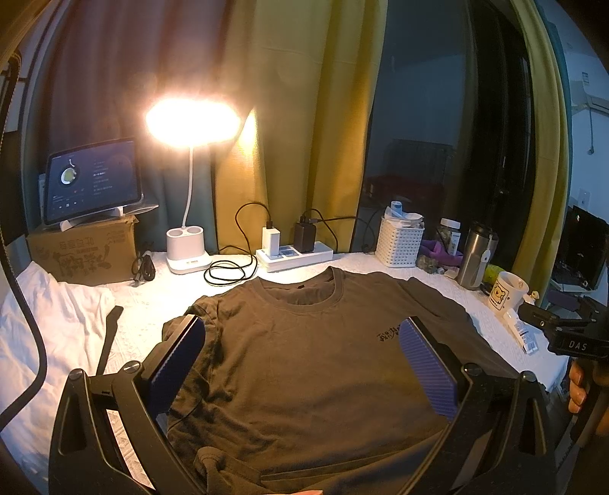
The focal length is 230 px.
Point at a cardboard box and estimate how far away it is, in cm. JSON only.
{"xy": [102, 253], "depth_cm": 32.6}
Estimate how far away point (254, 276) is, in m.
0.483
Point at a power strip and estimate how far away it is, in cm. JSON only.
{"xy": [288, 258], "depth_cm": 52.3}
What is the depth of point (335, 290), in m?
0.451
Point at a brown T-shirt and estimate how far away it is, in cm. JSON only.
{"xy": [301, 390], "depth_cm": 23.4}
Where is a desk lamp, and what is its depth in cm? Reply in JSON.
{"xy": [180, 122], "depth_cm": 34.4}
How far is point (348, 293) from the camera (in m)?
0.454
